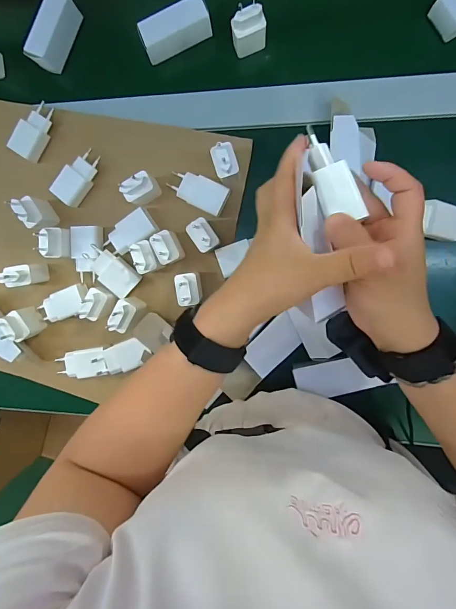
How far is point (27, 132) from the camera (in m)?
0.48
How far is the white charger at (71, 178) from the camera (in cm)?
48.2
